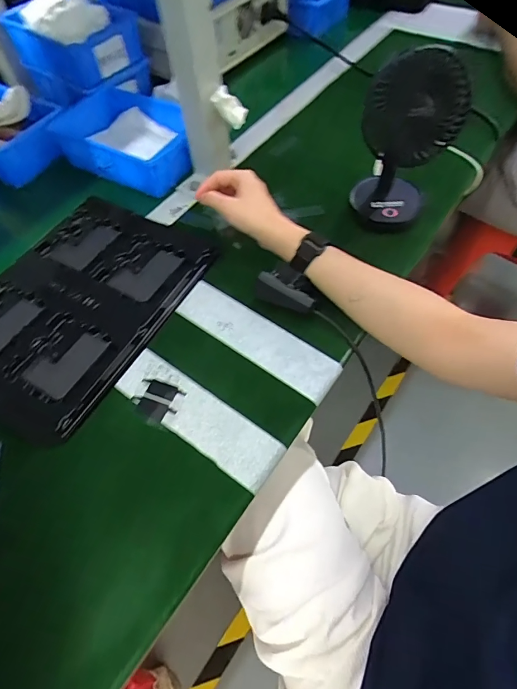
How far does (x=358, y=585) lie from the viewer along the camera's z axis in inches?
18.22

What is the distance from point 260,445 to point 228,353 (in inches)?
4.32

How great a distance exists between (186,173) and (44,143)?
21.0 centimetres

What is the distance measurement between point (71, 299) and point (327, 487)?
39.8cm

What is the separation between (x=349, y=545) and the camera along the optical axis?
0.487 m

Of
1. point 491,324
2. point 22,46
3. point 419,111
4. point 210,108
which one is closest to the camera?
point 491,324

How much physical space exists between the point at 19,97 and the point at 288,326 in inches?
22.98

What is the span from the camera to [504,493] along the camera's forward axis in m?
0.330

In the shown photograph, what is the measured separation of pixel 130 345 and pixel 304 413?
7.97 inches

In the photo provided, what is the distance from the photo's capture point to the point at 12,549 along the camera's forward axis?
0.367 meters

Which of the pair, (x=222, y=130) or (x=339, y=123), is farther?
(x=339, y=123)

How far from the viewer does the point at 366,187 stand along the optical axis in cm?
56.9

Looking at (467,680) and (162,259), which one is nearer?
(467,680)

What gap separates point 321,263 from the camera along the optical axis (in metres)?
0.436

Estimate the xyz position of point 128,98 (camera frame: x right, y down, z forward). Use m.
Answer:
(-0.210, -0.398, 0.644)

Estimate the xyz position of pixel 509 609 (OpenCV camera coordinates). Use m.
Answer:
(0.182, 0.193, 0.290)

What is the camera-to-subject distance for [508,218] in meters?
1.057

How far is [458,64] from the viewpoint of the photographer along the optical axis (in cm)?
44.6

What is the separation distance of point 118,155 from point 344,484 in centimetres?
55.0

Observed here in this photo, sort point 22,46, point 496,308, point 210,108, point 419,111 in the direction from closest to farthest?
point 419,111 → point 210,108 → point 22,46 → point 496,308

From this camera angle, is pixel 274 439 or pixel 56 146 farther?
pixel 56 146

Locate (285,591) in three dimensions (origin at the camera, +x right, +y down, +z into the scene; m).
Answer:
(0.030, 0.274, 0.442)

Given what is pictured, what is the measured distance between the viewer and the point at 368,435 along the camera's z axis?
47.78 inches
